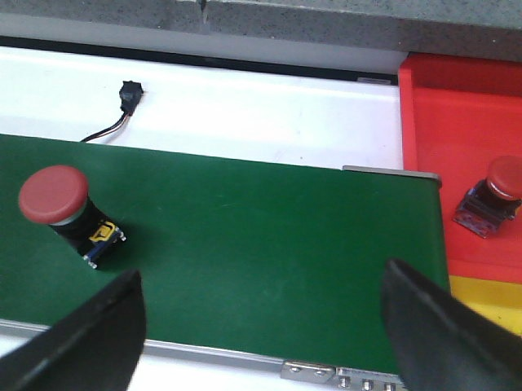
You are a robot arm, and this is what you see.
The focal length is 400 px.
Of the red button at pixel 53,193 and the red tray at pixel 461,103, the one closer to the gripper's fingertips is the red button.
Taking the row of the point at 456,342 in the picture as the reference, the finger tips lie above it.
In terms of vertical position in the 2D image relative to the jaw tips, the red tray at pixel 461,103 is further up.
